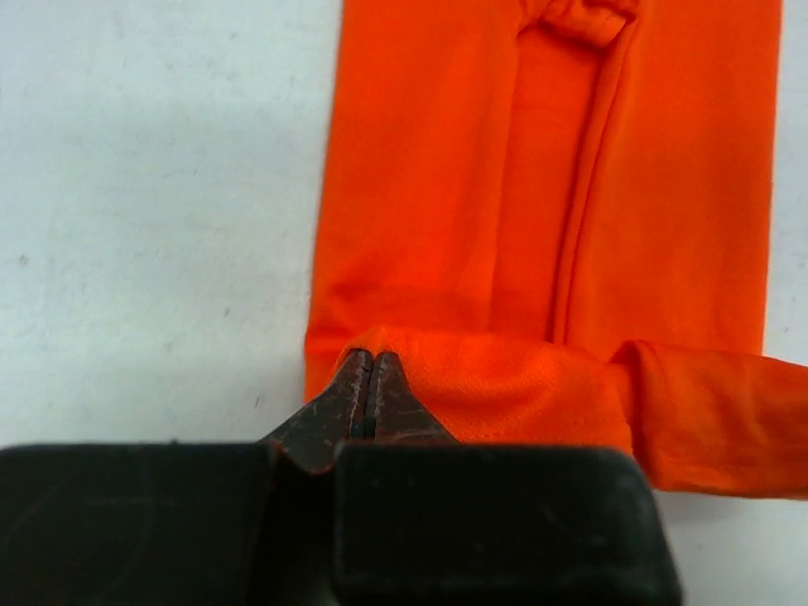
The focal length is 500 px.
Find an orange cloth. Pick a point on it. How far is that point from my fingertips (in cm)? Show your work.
Where the fingertips would meet: pixel (376, 363), depth ≈ 14.9 cm
Orange cloth: pixel (546, 211), depth ≈ 25.1 cm
Ahead = object depth - fingertip depth = 25.1 - 14.9 = 10.2 cm
Right of the fingertips ≈ 8.2 cm
Down from the fingertips ≈ -6.6 cm
Total distance = √(ahead² + right² + down²) = √(10.2² + 8.2² + (-6.6)²) = 14.7 cm
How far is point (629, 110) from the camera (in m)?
0.256
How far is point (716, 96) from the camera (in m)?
0.268
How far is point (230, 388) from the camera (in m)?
0.231
